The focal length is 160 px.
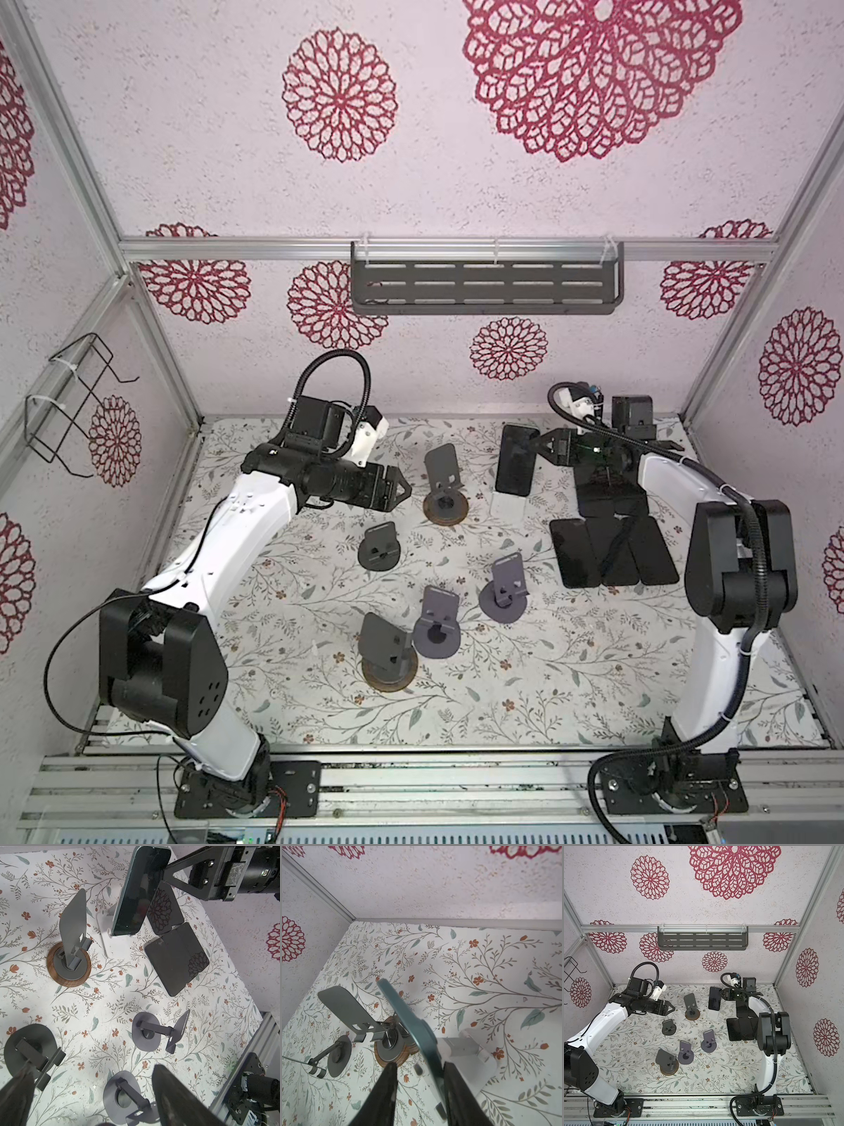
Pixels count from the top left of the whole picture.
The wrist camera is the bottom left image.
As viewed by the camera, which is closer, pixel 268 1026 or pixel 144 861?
pixel 144 861

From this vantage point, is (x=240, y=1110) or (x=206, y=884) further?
(x=240, y=1110)

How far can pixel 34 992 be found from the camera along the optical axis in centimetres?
24.9

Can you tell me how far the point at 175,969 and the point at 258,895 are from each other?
1.237ft

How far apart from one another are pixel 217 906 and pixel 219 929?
0.080 m

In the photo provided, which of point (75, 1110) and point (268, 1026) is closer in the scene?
point (75, 1110)

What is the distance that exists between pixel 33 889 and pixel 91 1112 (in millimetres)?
431

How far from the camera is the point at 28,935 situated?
0.858 feet

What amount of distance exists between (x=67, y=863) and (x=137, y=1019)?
1.293 feet

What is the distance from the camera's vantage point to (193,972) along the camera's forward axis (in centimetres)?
52.8

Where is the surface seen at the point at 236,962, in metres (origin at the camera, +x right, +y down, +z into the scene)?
(0.356, -0.087, 0.742)

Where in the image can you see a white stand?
(104,935)

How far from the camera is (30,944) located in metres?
0.261

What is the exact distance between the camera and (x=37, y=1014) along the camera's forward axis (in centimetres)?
24.5

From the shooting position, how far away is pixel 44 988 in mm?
261

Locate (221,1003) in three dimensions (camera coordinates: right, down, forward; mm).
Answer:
(244, 52, 589)

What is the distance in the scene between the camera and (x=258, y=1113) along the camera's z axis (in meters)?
0.554

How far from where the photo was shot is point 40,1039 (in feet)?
0.786
